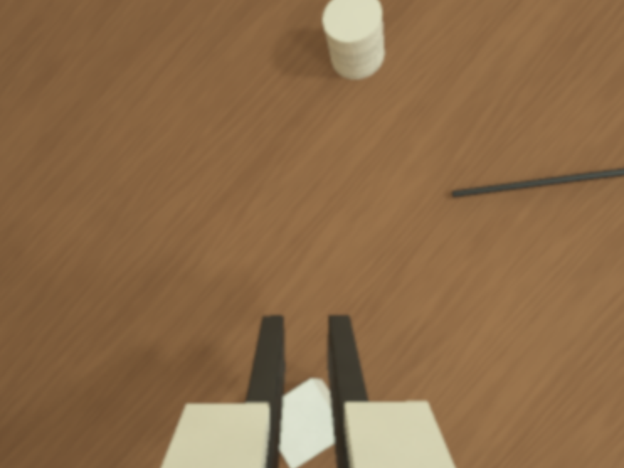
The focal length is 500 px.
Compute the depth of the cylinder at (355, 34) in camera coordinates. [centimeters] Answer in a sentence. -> The cylinder at (355, 34) sits 23.5 cm from the camera.
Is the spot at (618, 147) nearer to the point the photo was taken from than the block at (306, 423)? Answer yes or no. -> no
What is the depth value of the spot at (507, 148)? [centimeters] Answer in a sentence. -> The distance between the lens and the spot at (507, 148) is 23.6 cm.
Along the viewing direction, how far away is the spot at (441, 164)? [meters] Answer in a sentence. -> The spot at (441, 164) lies at roughly 0.239 m from the camera.
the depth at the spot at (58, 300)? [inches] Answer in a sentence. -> The range from the camera to the spot at (58, 300) is 10.0 in.
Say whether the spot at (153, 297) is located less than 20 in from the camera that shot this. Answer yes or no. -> yes
